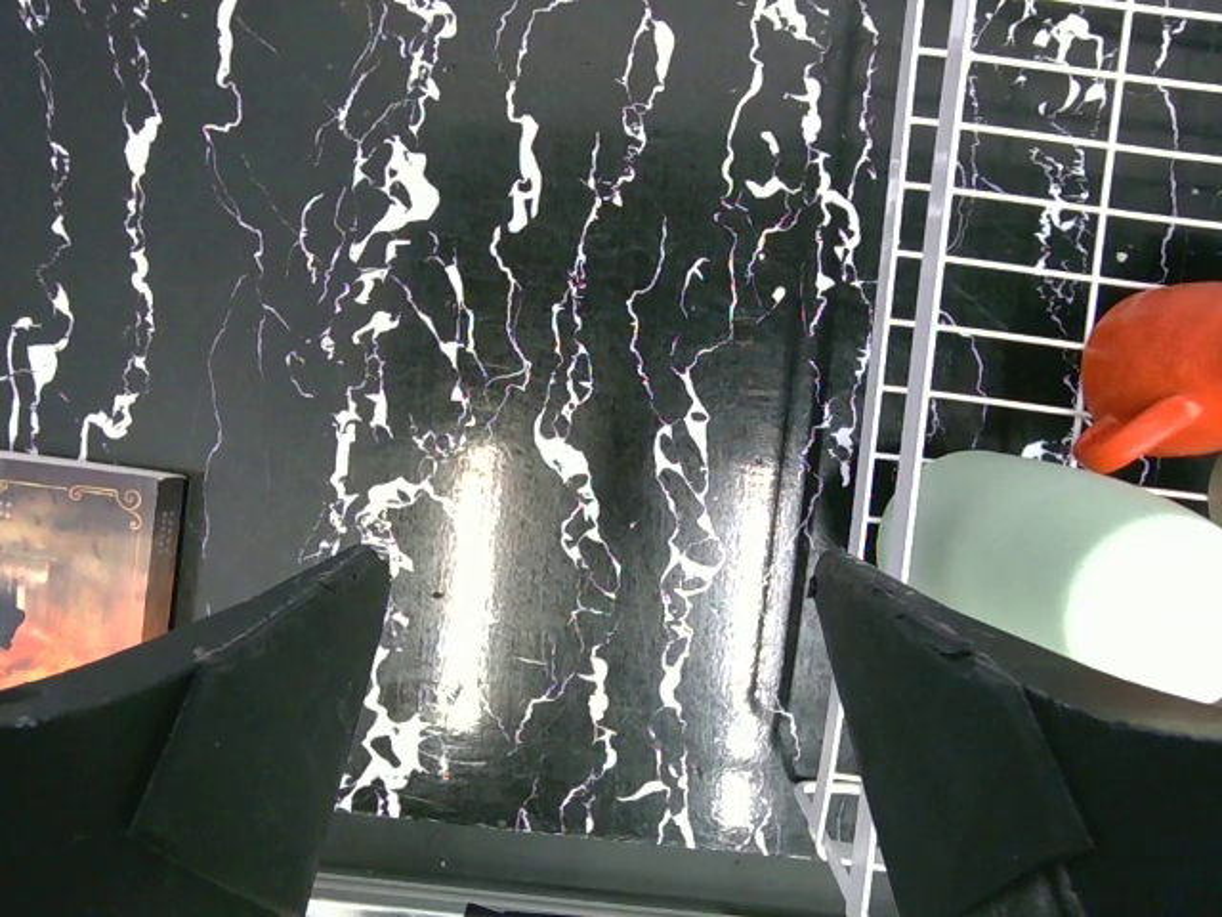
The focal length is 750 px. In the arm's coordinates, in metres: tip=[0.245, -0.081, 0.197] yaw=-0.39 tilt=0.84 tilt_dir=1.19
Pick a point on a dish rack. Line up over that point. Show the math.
Dish rack: pixel (1089, 46)
Where the gripper would land: (612, 499)
Offset right in the image: about 0.210 m
Offset up in the image: about 0.205 m
Image right, in the arm's axes = (cos(yaw), sin(yaw)) = (cos(-0.39), sin(-0.39)) = (0.925, -0.380)
Image up, in the arm's axes = (-sin(yaw), cos(yaw)) = (0.380, 0.925)
Move = offset right * image right + offset up * image up = 0.210 * (0.925, -0.380) + 0.205 * (0.380, 0.925) = (0.272, 0.110) m
New position = tip + move = (0.245, -0.081) + (0.272, 0.110) = (0.517, 0.029) m
Distance to move = sqrt(0.272^2 + 0.110^2) = 0.293 m
Lined up before moving (within 0.02 m)? 0.293 >= 0.02, so no
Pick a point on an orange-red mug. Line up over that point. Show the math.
Orange-red mug: pixel (1152, 362)
Where the gripper would land: (612, 499)
Offset right in the image: about 0.189 m
Offset up in the image: about 0.056 m
Image right, in the arm's axes = (cos(yaw), sin(yaw)) = (cos(-0.39), sin(-0.39)) = (0.925, -0.380)
Image up, in the arm's axes = (-sin(yaw), cos(yaw)) = (0.380, 0.925)
Move = offset right * image right + offset up * image up = 0.189 * (0.925, -0.380) + 0.056 * (0.380, 0.925) = (0.196, -0.020) m
New position = tip + move = (0.245, -0.081) + (0.196, -0.020) = (0.441, -0.101) m
Distance to move = sqrt(0.196^2 + (-0.020)^2) = 0.197 m
Lined up before moving (within 0.02 m)? 0.197 >= 0.02, so no
